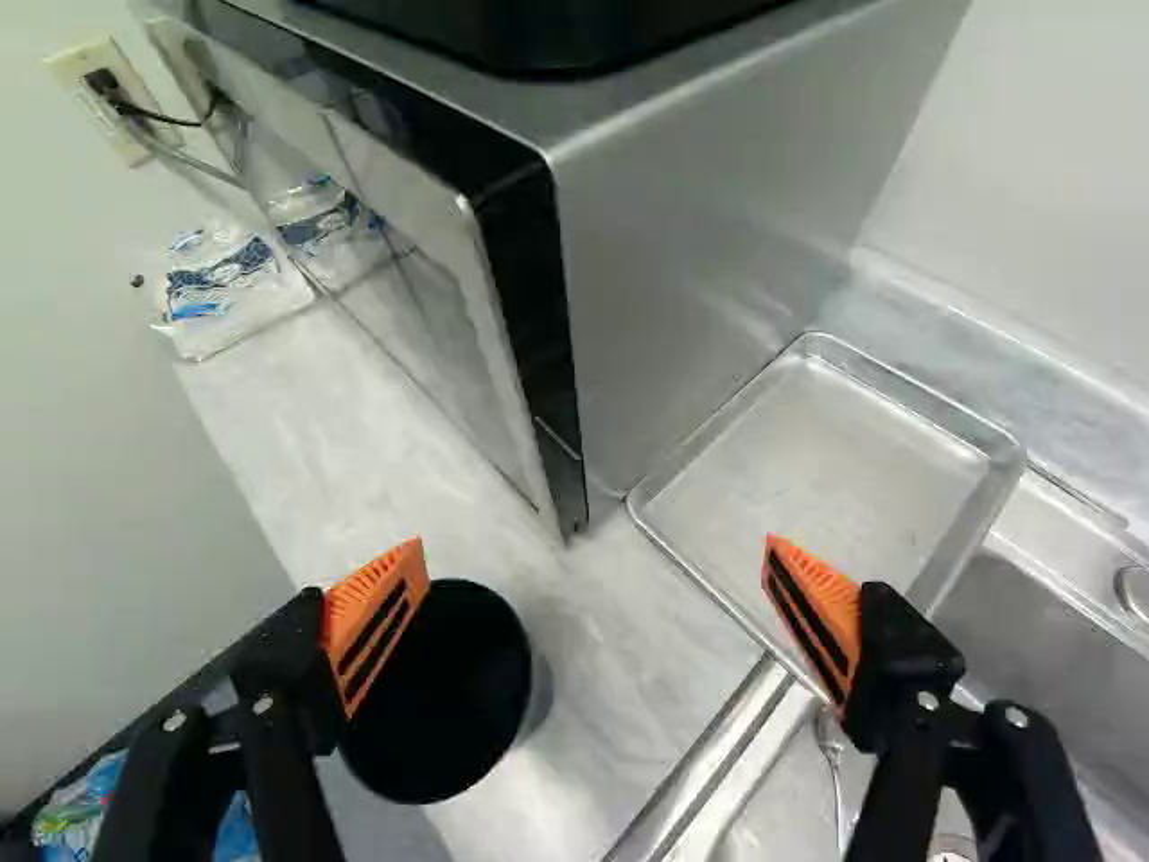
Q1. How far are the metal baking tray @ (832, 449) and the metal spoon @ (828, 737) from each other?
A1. about 25.1 cm

